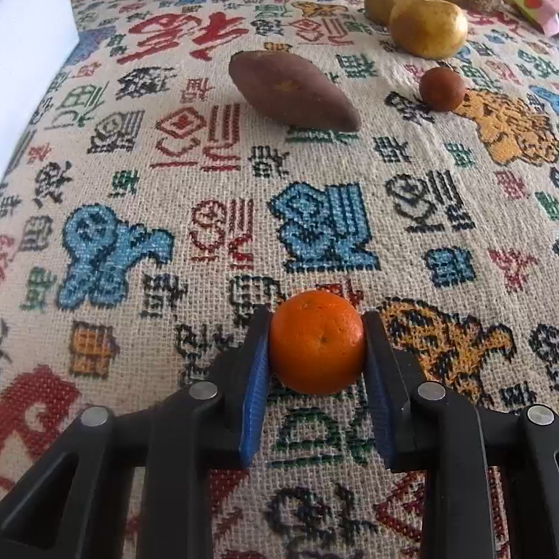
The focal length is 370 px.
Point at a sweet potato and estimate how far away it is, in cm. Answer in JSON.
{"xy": [292, 89], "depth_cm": 17.5}
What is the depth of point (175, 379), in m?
0.113
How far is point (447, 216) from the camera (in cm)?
16.8
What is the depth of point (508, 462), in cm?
6.1
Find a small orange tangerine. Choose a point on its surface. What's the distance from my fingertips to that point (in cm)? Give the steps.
Where the fingertips would meet: at (312, 322), depth ≈ 13.1 cm
Small orange tangerine: at (317, 341), depth ≈ 9.8 cm
Ahead = object depth - fingertip depth = 9.8 - 13.1 = -3.3 cm
Right of the fingertips ≈ 0.1 cm
Down from the fingertips ≈ -0.3 cm
Total distance = sqrt(ahead^2 + right^2 + down^2) = sqrt((-3.3)^2 + 0.1^2 + (-0.3)^2) = 3.3 cm
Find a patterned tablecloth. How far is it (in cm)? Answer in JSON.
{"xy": [378, 203], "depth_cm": 16.9}
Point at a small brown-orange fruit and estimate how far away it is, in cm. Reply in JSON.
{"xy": [442, 89], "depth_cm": 21.0}
